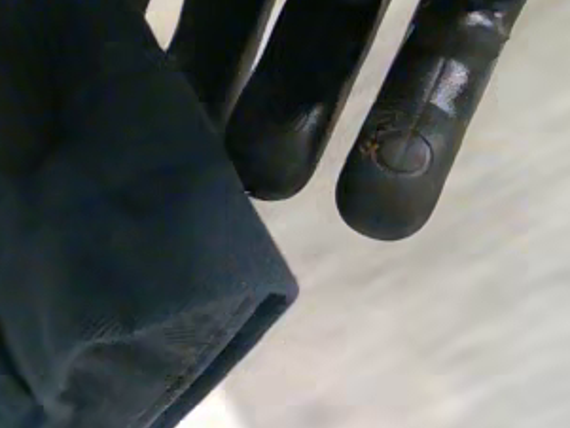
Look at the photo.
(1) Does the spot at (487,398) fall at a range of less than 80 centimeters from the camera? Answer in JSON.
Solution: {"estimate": true}
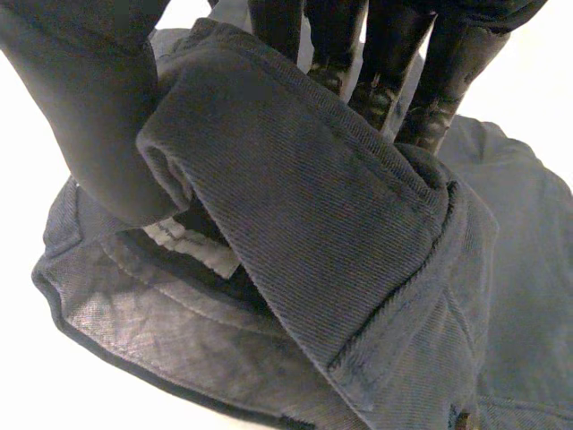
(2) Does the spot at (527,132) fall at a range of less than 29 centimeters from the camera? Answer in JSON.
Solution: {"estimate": false}
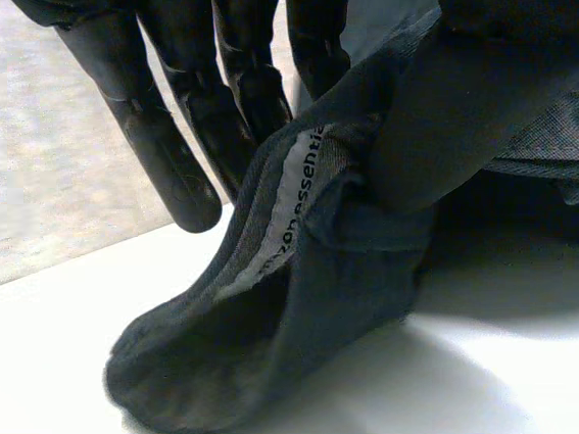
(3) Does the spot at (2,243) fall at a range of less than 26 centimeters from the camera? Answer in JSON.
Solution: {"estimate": false}
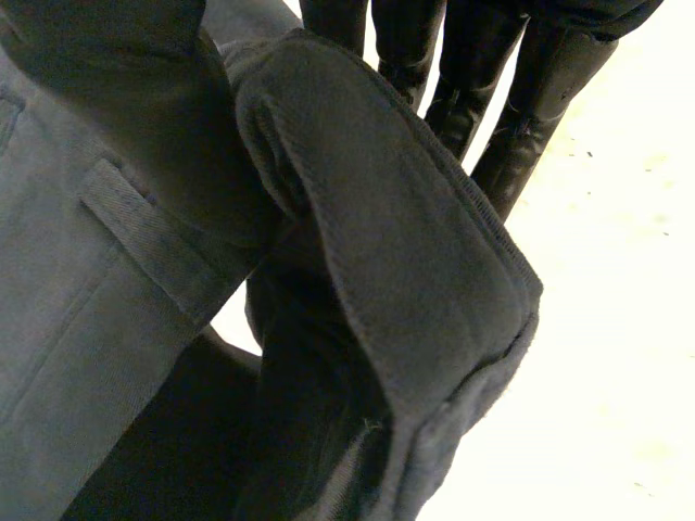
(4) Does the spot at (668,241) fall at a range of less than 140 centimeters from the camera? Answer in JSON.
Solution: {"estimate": true}
